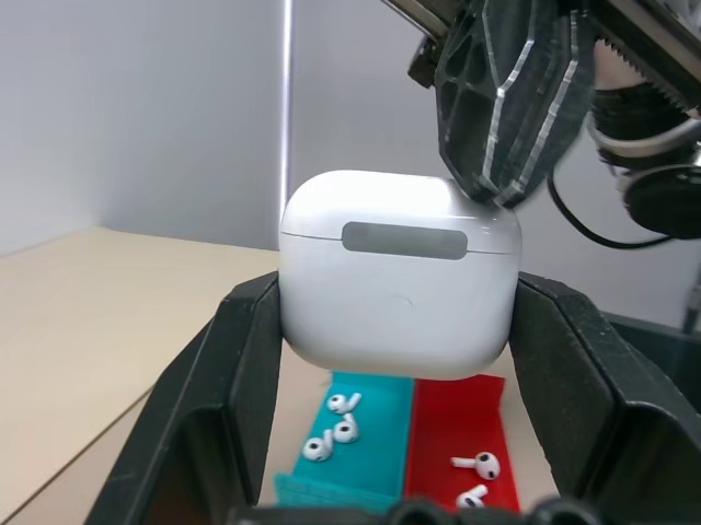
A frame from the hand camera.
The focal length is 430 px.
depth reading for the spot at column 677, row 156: 24.8 centimeters
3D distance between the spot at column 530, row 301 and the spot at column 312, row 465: 26.4 centimeters
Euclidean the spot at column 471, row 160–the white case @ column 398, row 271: 2.6 centimeters
